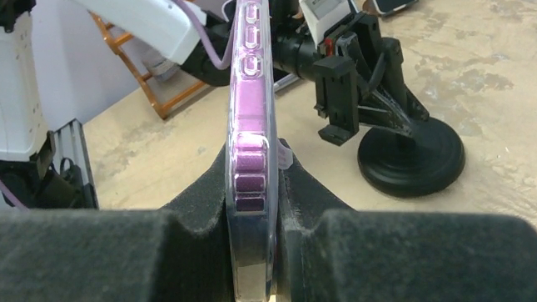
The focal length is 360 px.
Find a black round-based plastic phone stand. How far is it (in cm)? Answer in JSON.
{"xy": [410, 166], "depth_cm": 37.9}
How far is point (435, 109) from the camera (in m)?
0.448
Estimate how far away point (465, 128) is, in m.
0.411
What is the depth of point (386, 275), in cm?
3.1
